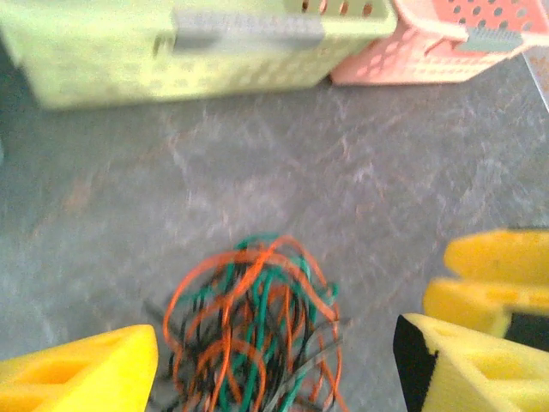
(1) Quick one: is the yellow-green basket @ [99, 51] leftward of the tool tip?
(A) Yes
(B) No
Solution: A
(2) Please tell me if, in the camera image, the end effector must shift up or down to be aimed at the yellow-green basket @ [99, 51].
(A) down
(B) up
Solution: B
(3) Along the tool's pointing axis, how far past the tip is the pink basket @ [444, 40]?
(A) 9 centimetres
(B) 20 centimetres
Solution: B
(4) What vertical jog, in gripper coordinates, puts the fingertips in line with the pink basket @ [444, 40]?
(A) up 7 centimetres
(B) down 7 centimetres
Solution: A
